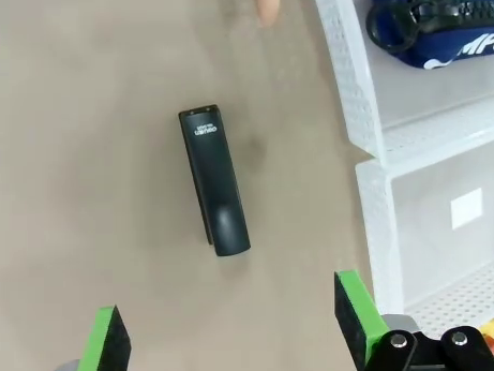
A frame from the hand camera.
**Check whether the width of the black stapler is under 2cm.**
no

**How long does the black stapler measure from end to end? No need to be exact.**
11cm

